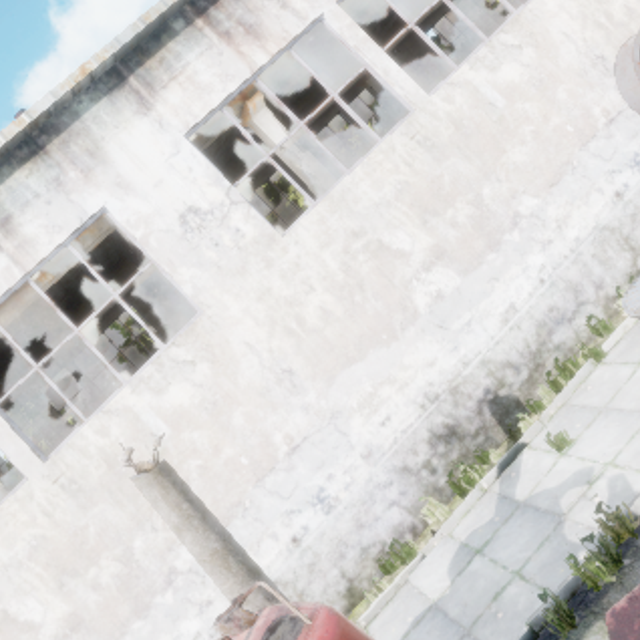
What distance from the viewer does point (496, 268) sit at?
42.0 feet

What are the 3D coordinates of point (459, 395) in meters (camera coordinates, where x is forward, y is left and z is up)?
(12.43, -2.37, -1.29)

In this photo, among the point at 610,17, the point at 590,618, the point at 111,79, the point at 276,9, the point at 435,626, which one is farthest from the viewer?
the point at 610,17

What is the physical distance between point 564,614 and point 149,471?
4.88 m

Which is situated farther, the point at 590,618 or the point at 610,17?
the point at 610,17

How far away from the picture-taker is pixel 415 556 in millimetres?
11487

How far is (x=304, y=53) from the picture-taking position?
15229 mm

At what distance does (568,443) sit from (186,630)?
6806 millimetres

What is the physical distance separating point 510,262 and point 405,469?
433 cm

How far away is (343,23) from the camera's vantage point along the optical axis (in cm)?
1239

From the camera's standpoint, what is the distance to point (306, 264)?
11.9 m

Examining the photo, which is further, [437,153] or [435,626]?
[437,153]

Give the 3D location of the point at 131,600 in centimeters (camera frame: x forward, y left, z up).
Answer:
(1067, 318, -459)

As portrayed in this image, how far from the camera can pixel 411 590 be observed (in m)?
10.9

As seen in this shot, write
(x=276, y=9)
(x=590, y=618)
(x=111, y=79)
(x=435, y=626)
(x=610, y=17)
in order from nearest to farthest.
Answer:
(x=590, y=618)
(x=435, y=626)
(x=111, y=79)
(x=276, y=9)
(x=610, y=17)

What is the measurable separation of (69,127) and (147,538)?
7322 millimetres

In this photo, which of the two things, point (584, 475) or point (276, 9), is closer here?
point (584, 475)

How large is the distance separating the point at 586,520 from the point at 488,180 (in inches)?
250

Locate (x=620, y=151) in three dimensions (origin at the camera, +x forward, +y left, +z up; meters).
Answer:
(13.69, -5.73, 3.39)

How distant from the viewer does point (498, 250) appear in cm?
1285

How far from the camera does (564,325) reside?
1308 centimetres

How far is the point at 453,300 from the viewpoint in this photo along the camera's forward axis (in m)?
12.5

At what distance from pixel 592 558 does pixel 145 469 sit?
5.25 m
